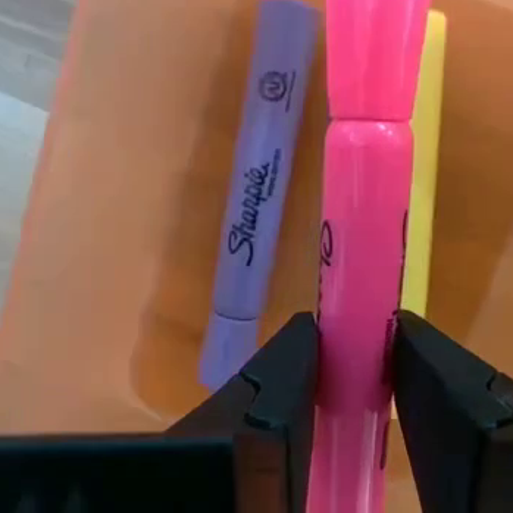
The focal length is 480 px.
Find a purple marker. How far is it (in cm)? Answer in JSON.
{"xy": [288, 19], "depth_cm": 14.1}
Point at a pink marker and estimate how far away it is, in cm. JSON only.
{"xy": [377, 12], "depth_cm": 7.9}
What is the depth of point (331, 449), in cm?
9.2
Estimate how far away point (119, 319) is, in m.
0.166
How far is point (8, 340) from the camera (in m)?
0.168
